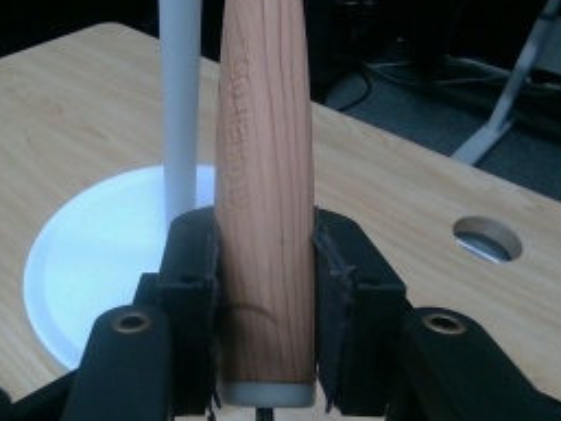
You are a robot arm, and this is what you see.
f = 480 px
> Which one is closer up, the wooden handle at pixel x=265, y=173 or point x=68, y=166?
the wooden handle at pixel x=265, y=173
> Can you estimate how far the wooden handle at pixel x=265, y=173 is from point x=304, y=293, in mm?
25 mm
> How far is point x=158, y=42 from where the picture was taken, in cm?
60.8 cm
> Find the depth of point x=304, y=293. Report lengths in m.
0.093 m
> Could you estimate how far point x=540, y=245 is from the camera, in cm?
38.7 cm
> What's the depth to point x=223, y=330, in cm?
9.1 cm
